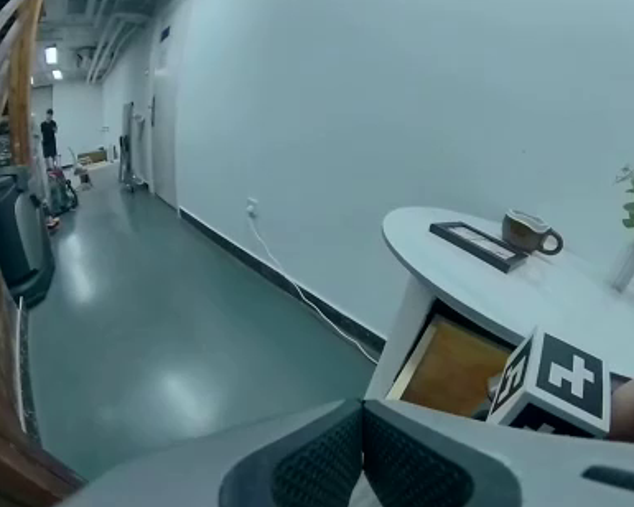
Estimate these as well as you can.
further back: the spot at pixel (226, 244) or the spot at pixel (463, 362): the spot at pixel (226, 244)
distant one of the spot at pixel (162, 109), the spot at pixel (142, 274): the spot at pixel (162, 109)
the spot at pixel (239, 175) z-depth: 1.46 metres
3D distance between the spot at pixel (463, 362) and the spot at pixel (239, 175): 1.47 metres
the spot at pixel (226, 244) distance from the spot at pixel (142, 274): 0.59 metres
